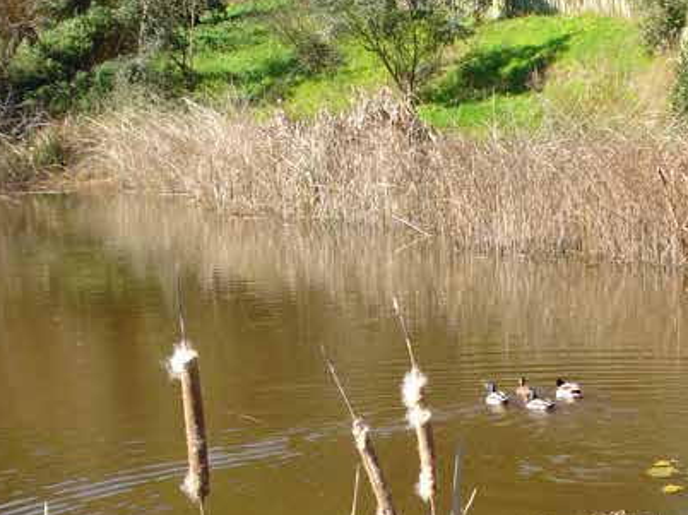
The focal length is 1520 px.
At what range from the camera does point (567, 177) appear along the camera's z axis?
14077 mm

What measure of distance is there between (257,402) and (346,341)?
6.44 feet

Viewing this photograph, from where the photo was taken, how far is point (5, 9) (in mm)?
29546

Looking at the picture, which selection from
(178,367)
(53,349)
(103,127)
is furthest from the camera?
(103,127)

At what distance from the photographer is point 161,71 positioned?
28.4 metres

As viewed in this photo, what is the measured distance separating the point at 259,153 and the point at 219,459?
465 inches

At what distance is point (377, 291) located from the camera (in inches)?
520

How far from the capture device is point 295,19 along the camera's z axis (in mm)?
28075

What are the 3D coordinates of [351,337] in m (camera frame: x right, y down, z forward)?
(0.06, 0.58, 10.93)

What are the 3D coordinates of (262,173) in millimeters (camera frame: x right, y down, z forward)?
(-981, -1017, 18983)

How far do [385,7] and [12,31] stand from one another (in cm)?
763

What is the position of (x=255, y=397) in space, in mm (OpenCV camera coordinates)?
(-520, 834, 9056)

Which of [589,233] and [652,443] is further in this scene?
[589,233]

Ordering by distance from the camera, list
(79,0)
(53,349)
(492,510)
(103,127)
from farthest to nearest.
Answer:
(79,0) > (103,127) > (53,349) > (492,510)

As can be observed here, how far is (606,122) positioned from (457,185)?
1681 millimetres

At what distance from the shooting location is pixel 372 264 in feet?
48.7

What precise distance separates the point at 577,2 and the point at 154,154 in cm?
883

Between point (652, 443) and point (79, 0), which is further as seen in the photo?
point (79, 0)

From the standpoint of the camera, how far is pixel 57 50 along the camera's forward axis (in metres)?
30.5

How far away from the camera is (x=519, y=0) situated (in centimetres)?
2821

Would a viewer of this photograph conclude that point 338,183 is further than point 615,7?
No

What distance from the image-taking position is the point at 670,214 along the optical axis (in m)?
12.9

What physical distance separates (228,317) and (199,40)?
2021cm
